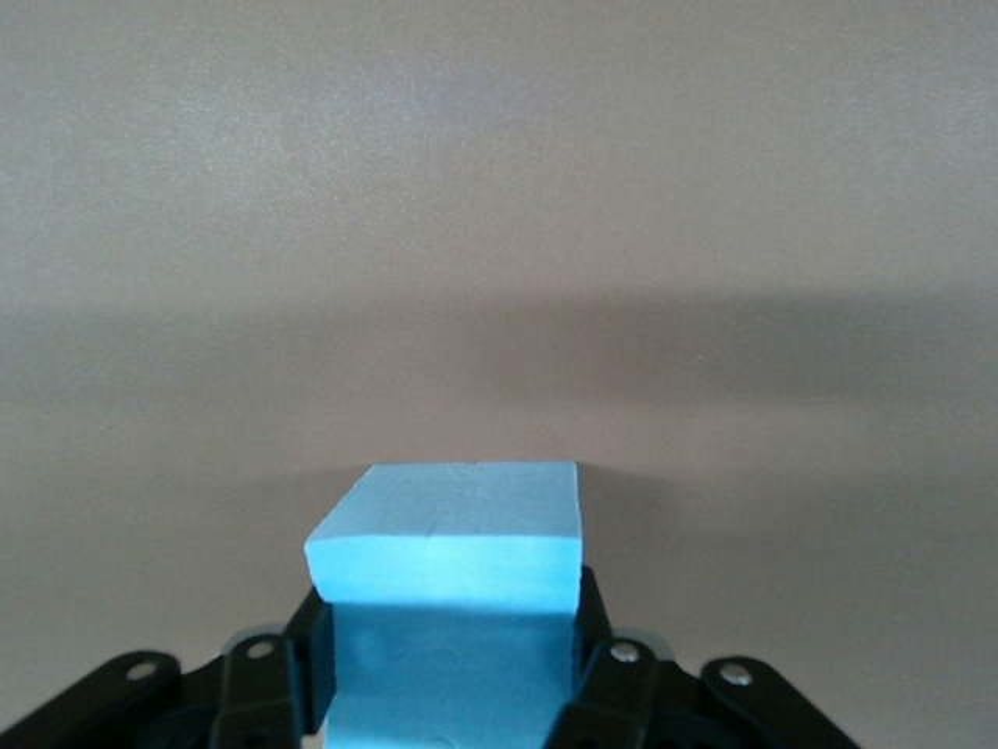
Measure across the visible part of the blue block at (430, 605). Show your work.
Actual span ~ 5.3 cm
Edge pixels: (336, 605), (576, 605)
Apparent span = 576 - 336 = 240 px
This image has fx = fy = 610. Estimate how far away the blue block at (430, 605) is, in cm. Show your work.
Depth = focal length * actual span / apparent span = 610 * 5.3 / 240 = 13.5 cm
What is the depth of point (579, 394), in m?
0.18
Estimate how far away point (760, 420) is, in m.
0.18
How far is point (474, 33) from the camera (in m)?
0.16
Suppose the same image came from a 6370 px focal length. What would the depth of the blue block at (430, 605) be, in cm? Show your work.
Depth = focal length * actual span / apparent span = 6370 * 5.3 / 240 = 140.7 cm
